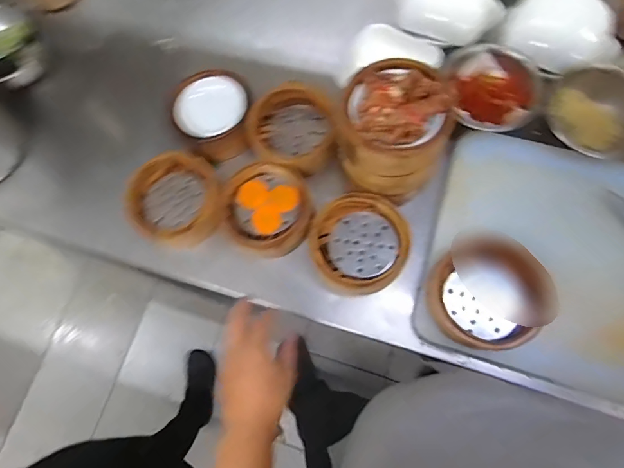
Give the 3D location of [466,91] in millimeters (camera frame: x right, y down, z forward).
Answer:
(256, -235, 665)

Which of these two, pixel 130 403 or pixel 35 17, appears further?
pixel 130 403

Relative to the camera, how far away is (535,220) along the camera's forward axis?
2.002 feet

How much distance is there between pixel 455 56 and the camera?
640 millimetres

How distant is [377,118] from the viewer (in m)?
0.49

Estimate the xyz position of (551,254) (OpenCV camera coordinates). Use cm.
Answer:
(35.8, 3.0, 60.2)

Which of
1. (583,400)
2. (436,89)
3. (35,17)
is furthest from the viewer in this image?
(35,17)

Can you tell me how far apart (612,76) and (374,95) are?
1.332ft

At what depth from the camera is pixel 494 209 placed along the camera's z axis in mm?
625

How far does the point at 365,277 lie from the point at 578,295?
309 millimetres

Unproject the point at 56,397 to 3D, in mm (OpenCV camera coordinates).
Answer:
(-939, 603, 1483)

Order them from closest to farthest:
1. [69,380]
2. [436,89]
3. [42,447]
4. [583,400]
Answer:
[436,89], [583,400], [42,447], [69,380]

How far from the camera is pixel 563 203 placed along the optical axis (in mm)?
605

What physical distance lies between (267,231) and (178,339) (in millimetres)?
1114

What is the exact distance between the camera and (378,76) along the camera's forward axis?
0.51 metres

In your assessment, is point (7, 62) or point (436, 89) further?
point (7, 62)

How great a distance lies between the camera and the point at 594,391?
566 mm

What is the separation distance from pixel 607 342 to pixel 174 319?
1380 mm

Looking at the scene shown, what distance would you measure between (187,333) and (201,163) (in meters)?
1.08

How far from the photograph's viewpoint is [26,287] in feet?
5.85

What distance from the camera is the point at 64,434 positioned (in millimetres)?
1448

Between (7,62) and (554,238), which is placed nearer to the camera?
(554,238)

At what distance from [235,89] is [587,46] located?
0.58 meters
